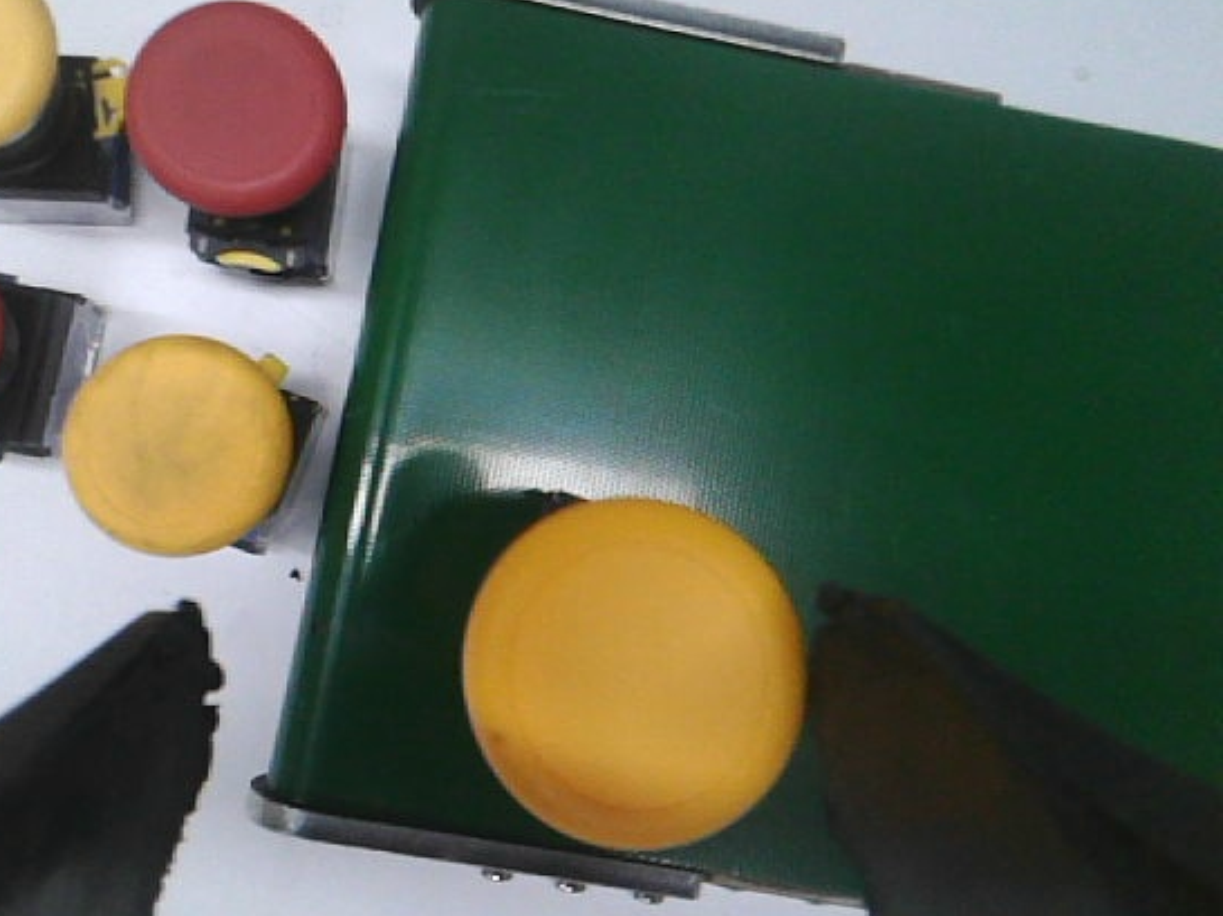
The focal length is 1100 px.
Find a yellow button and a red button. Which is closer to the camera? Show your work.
Yellow button: at (632, 657), depth ≈ 12.0 cm
Red button: at (234, 86), depth ≈ 19.2 cm
Compare the depths: 12.0 < 19.2
Closer: yellow button
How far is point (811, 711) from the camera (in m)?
0.124
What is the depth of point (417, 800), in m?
0.192
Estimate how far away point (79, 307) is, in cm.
23.9
